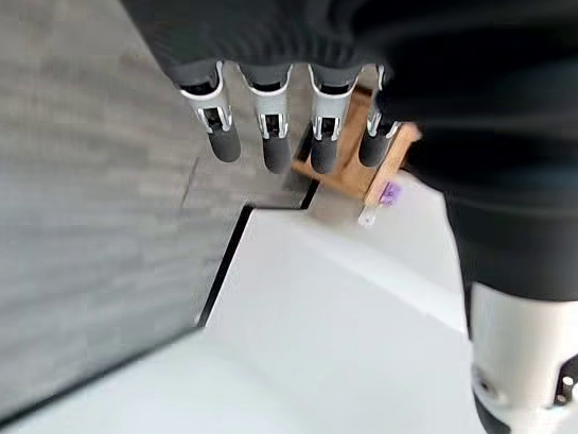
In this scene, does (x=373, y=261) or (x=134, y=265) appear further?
(x=373, y=261)

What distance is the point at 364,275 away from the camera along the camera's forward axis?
1112 millimetres

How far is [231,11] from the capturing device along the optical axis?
7.0cm

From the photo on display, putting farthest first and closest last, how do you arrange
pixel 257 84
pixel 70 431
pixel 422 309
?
pixel 422 309 → pixel 70 431 → pixel 257 84

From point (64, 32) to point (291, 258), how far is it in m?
0.878

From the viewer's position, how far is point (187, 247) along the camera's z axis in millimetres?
1124

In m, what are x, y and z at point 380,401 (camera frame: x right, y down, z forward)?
(0.305, 0.617, 1.085)

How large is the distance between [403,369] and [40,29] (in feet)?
4.002

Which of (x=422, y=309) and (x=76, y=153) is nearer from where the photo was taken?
(x=76, y=153)

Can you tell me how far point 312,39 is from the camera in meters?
0.073

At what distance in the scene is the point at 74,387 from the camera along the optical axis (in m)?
0.965

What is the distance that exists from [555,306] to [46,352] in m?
1.082

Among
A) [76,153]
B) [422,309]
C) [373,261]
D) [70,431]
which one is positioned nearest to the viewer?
[76,153]

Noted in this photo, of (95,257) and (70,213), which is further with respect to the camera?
(95,257)

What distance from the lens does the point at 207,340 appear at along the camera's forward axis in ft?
4.495

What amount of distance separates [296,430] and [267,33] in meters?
1.303

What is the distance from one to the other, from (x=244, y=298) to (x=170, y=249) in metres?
0.380

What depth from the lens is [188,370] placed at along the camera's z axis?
3.863ft

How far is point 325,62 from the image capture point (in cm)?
7.8

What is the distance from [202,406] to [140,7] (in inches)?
47.72

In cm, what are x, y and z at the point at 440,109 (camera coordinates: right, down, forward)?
(2.9, -2.0, 6.3)

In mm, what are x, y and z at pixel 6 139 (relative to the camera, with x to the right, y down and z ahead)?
(-481, -132, 585)

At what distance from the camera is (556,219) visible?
0.063m
